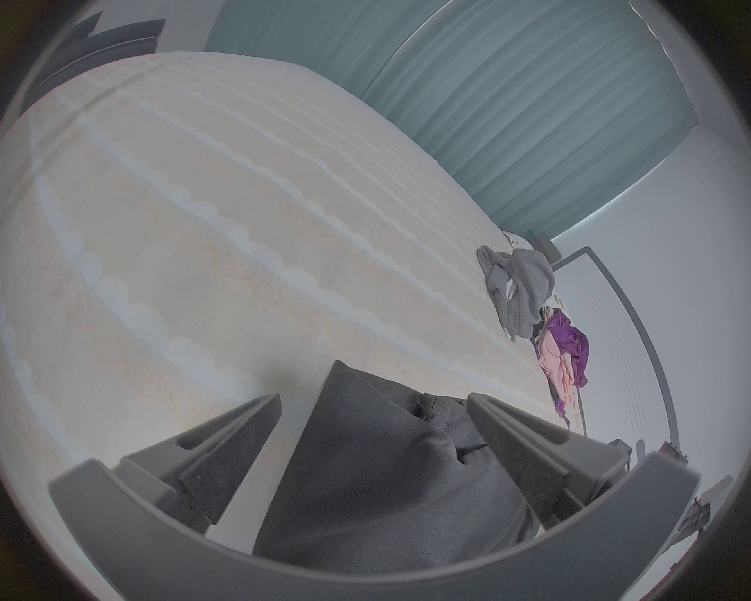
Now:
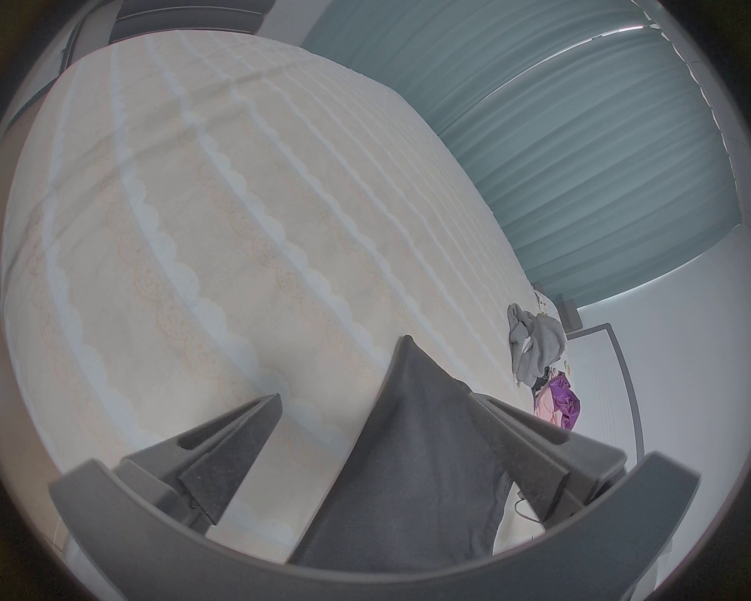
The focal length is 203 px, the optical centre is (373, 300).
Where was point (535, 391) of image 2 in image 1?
[534, 339]
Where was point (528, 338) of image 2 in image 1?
[510, 281]
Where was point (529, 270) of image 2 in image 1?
[492, 213]
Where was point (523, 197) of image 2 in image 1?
[466, 140]
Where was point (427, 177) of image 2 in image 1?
[334, 127]
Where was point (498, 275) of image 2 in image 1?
[455, 219]
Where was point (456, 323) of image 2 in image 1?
[397, 287]
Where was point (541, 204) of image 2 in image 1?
[487, 142]
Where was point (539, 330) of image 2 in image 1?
[520, 268]
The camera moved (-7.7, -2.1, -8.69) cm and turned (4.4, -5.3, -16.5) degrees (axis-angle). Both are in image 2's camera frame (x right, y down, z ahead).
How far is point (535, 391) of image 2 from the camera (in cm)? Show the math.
Match in image 1: (534, 339)
Lens distortion: too large to triangulate
Depth ≈ 47.7 cm
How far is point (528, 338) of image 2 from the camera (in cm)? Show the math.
Match in image 1: (510, 281)
Lens distortion: too large to triangulate
Depth ≈ 41.6 cm
